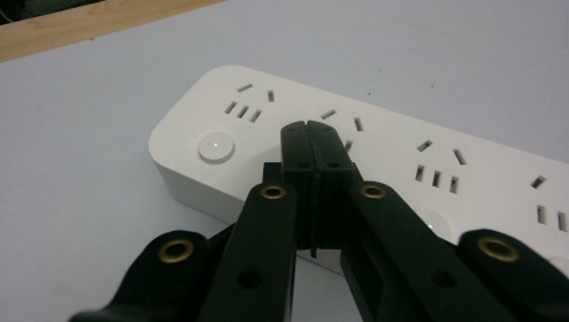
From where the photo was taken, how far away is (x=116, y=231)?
13.4cm

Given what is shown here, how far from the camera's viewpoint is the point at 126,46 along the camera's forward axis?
0.217 metres

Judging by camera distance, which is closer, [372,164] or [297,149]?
[297,149]

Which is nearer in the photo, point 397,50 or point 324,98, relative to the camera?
point 324,98

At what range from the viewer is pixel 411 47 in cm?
21.0

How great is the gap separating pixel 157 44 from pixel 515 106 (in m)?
0.245

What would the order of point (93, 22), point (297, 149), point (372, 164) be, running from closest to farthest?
point (297, 149)
point (372, 164)
point (93, 22)

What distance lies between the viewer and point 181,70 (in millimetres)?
200

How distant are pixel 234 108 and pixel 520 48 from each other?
0.213 m

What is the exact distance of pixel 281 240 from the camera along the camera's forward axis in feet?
0.200

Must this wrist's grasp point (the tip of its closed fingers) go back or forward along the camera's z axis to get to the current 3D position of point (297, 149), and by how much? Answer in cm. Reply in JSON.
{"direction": "back", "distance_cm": 1.9}

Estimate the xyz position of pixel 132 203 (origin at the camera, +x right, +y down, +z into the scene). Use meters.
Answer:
(-0.074, 0.021, 0.142)

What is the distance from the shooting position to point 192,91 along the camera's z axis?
0.141 m

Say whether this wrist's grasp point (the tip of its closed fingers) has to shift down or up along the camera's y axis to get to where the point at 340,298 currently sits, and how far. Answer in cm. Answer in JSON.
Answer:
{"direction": "down", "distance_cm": 5.3}

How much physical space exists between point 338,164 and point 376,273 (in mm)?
30

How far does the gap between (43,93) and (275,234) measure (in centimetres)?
20.9

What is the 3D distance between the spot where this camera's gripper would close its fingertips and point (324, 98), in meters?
0.042

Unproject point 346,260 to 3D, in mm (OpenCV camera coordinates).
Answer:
(18, 29, 84)

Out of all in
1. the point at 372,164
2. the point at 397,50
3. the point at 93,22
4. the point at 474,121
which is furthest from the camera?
the point at 93,22

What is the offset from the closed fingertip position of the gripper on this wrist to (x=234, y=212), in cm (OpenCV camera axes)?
(-3.1, 1.9, 0.9)

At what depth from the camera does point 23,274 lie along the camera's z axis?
0.124m

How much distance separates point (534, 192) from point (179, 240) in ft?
0.410

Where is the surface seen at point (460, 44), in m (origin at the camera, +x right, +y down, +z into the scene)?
(0.129, -0.085, 0.211)

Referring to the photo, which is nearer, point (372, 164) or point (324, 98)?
point (372, 164)

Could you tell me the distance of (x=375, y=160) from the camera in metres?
0.117

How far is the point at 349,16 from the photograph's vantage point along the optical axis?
23.5 centimetres

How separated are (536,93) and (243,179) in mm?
194
